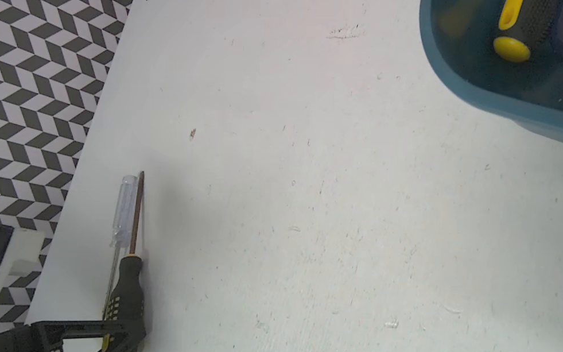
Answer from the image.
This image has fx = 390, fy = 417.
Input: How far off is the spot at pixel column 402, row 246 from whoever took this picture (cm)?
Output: 19.9
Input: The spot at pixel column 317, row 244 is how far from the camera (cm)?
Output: 24.5
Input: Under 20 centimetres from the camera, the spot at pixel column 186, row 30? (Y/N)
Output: N
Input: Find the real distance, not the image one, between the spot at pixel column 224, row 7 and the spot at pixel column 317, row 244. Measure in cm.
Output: 28.5
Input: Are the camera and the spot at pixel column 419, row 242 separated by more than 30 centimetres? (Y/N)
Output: N
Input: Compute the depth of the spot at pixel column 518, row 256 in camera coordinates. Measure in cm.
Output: 15.4
